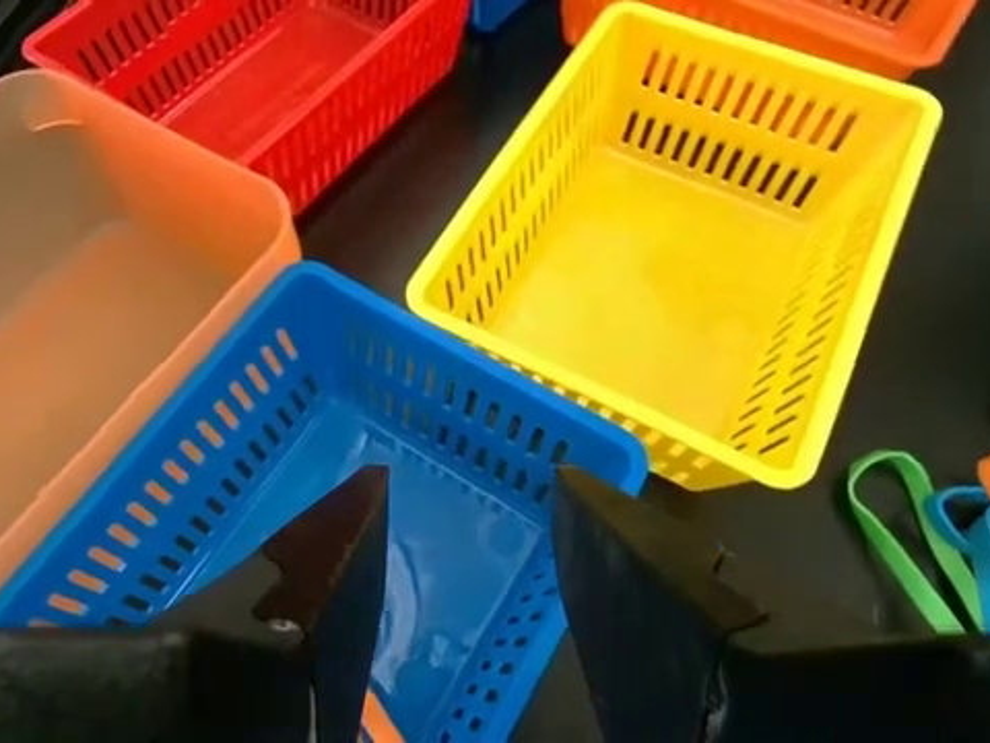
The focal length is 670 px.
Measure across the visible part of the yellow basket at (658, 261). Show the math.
True size ≈ 11.4 cm
Edges: (482, 176), (870, 312)
Apparent size = √((870 − 482)² + (312 − 176)²) = 411 px
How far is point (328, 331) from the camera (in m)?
0.206
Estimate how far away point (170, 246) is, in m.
0.261
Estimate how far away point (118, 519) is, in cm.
17.3
